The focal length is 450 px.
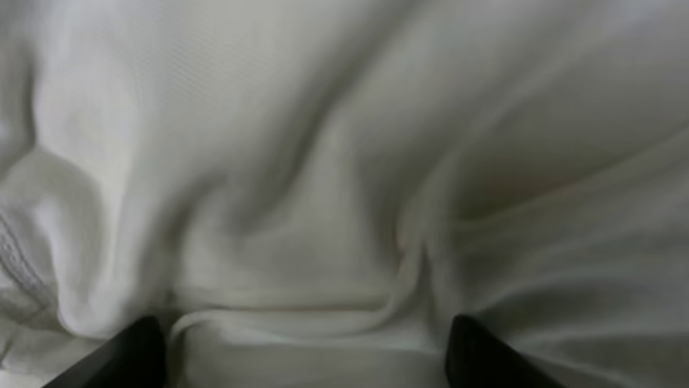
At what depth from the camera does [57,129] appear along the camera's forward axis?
0.10 metres

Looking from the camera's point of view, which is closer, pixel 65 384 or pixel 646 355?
pixel 65 384

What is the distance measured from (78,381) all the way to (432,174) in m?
0.07

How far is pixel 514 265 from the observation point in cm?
9.5

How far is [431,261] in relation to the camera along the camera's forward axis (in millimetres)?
96

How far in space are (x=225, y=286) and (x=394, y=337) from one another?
4.0 cm

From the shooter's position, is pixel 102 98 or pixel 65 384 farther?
pixel 102 98

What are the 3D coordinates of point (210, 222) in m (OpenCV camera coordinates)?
(-0.030, 0.006, 0.097)

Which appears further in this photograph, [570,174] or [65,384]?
[570,174]

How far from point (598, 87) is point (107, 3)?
0.09 meters

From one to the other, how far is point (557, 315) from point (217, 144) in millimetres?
80

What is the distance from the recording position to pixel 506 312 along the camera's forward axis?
3.90 inches

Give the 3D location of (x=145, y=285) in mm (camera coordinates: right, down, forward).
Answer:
(-47, 22, 104)

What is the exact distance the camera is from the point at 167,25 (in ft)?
0.28

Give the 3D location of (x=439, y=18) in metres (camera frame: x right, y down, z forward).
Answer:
(0.017, -0.031, 0.080)

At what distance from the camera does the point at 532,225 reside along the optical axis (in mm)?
92

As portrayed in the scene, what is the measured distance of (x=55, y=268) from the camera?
106mm

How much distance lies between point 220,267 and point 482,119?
6.4 centimetres

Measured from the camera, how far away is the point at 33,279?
0.358ft

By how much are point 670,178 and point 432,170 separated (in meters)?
0.04

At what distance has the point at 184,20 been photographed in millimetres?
83
